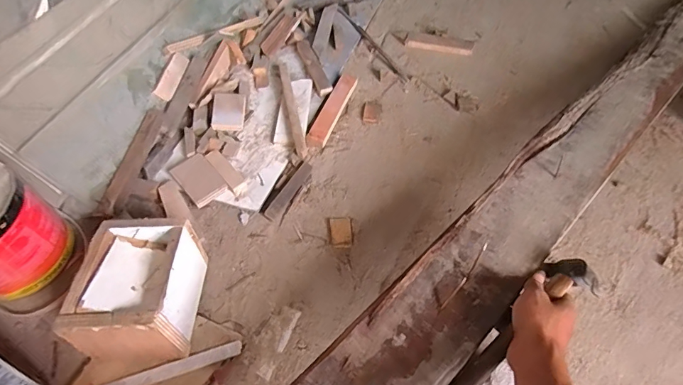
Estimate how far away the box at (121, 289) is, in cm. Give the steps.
Edges: (68, 290), (202, 289)
True size: about 18.3 cm
Apparent size = sqrt((202 - 68)^2 + (290 - 289)^2) = 134 px
Focal length: about 420 px
Depth = focal length * true size / apparent size = 420 * 18.3 / 134 = 57.4 cm
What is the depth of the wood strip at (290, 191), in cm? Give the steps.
Edges: (310, 164), (268, 219)
True size: about 11.8 cm
Apparent size = sqrt((310 - 268)^2 + (219 - 164)^2) = 69 px
Depth = focal length * true size / apparent size = 420 * 11.8 / 69 = 71.8 cm
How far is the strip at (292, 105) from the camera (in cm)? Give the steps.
Edges: (278, 62), (304, 159)
True size: about 19.4 cm
Apparent size = sqrt((304 - 278)^2 + (159 - 62)^2) = 100 px
Depth = focal length * true size / apparent size = 420 * 19.4 / 100 = 81.5 cm
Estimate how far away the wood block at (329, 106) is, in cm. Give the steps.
Edges: (350, 75), (311, 148)
True size: about 16.3 cm
Apparent size = sqrt((350 - 311)^2 + (148 - 75)^2) = 83 px
Depth = focal length * true size / apparent size = 420 * 16.3 / 83 = 82.5 cm
